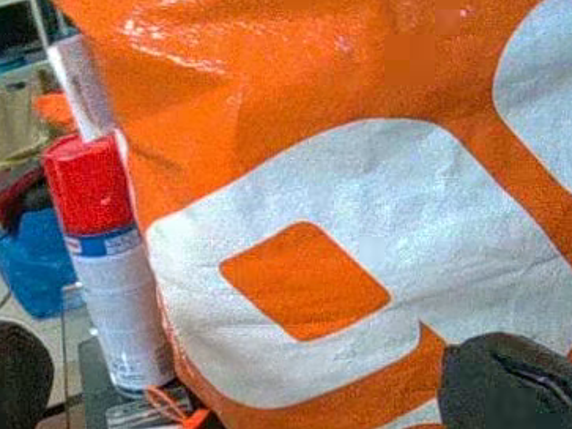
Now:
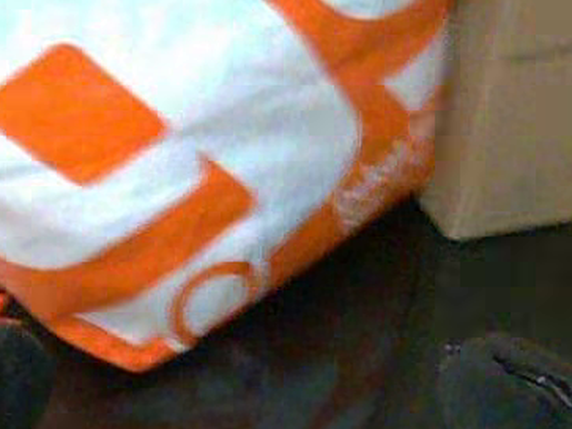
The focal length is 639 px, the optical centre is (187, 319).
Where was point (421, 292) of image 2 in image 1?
out of view
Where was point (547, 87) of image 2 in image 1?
out of view
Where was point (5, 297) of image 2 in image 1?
[207, 412]
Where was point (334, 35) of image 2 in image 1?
out of view
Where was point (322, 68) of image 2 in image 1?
[559, 250]
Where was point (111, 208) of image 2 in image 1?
[325, 364]
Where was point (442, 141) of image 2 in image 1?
out of view
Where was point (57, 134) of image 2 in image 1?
[286, 296]
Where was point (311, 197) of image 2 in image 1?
hidden
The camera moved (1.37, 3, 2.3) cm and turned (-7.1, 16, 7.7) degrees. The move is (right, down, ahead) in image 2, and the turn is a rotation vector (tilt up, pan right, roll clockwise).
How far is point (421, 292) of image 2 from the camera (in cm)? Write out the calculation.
Same point in image 1: out of view, so can't triangulate
Estimated depth ≈ 38.0 cm
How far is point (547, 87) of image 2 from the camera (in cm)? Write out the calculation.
Same point in image 1: out of view, so can't triangulate
Estimated depth ≈ 33.6 cm
